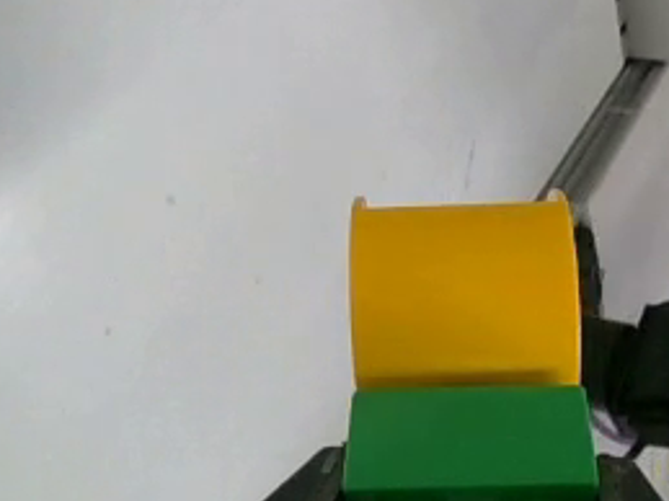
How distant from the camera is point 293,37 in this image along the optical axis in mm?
445

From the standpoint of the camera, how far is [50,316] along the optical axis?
361mm

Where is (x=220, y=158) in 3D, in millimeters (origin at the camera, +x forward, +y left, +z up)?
(419, 43, 35)

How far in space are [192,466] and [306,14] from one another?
196 millimetres

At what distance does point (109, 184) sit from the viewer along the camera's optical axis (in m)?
0.376

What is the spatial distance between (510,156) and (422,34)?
12.5 cm

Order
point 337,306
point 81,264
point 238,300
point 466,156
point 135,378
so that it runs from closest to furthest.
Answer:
point 81,264 → point 135,378 → point 238,300 → point 337,306 → point 466,156

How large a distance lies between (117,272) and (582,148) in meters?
0.430

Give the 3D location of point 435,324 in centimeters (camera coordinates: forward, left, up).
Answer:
(14.0, -1.4, -1.0)

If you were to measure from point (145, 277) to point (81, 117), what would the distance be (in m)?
0.064

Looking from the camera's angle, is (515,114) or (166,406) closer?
(166,406)

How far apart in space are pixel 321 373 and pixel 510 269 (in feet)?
1.176

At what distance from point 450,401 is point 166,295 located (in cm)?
28.2

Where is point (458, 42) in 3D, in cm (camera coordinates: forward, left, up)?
(55.7, -6.8, 11.1)

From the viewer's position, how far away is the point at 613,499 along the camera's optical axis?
116 mm

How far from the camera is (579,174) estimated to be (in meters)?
0.715

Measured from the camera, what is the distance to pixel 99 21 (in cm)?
36.5

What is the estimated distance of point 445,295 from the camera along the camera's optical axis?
140 mm

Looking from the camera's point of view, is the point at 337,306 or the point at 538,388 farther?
the point at 337,306

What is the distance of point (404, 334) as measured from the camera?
0.462ft

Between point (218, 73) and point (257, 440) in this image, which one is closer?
point (218, 73)

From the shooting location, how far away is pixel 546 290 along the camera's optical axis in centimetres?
13.8

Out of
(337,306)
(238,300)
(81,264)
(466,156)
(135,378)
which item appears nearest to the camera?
(81,264)
